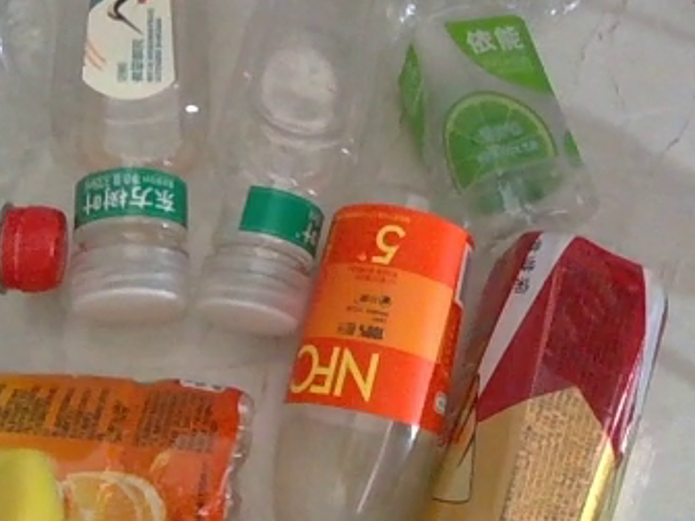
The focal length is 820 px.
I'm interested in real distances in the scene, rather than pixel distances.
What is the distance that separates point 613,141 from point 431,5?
0.117m

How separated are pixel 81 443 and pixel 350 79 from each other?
0.191 meters

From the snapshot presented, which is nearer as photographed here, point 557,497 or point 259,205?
point 557,497

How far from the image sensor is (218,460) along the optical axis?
263 mm

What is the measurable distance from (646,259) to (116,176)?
0.242 meters

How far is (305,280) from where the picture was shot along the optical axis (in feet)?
1.018

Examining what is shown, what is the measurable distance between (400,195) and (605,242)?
10.2 centimetres

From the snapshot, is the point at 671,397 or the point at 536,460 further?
the point at 671,397

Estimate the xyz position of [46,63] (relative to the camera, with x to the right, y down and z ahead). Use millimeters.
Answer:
(-110, -73, 309)

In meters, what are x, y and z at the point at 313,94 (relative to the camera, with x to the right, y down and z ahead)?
(-0.013, -0.068, 0.331)

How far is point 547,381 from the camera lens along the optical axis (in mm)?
285

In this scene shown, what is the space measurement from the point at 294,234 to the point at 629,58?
230 millimetres

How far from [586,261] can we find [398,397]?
0.288 ft

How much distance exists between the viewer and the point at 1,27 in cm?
29.9

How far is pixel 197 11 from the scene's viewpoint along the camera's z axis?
1.087 feet

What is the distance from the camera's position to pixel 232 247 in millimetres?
306

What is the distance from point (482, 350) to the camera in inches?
11.80

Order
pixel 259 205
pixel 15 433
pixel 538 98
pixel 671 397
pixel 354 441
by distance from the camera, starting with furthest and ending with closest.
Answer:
pixel 671 397 > pixel 538 98 > pixel 259 205 > pixel 354 441 > pixel 15 433

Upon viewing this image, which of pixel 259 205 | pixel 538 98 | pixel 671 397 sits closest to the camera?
pixel 259 205

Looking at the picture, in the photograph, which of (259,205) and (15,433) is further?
(259,205)

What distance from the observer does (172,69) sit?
309 millimetres

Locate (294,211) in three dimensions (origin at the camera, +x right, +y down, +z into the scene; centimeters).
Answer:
(-1.9, -1.9, 31.1)

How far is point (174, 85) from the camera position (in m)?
0.309
